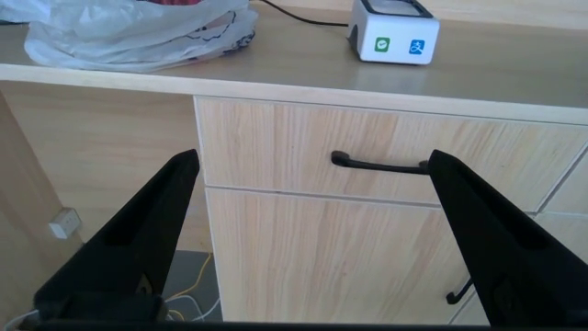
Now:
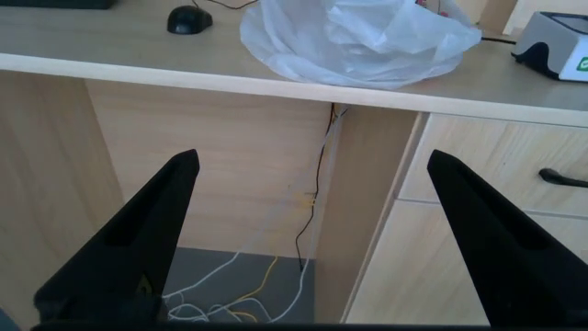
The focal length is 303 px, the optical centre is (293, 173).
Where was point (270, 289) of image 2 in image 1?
[204, 286]
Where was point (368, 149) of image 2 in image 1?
hidden
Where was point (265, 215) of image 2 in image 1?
[197, 212]
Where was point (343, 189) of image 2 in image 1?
hidden
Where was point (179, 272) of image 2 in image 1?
hidden
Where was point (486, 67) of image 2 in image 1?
[298, 51]
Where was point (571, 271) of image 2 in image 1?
on the gripper
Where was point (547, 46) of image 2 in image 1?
[357, 27]
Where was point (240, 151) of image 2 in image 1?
[158, 147]
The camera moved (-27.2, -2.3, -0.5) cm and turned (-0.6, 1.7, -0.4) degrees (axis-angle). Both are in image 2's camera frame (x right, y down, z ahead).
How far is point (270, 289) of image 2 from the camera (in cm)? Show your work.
In image 1: (204, 286)
Lens distortion: small
With the camera's turn undone = (204, 286) rotated by (0.6, -1.7, 0.4) degrees = (194, 283)
Parallax in x = 194 - 270 = -76 px
Pixels from centre = 194 - 293 = -99 px
Depth = (focal length · move right - pixels from centre · move ahead) / parallax = (303 · (-27.2) - (-99) · (-0.5)) / (-76) = (-8241.6 - 49.5) / (-76) = -8291.1 / (-76) = 109.1 cm
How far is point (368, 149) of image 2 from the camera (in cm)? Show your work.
In image 1: hidden, so can't triangulate
Depth ≈ 52.8 cm
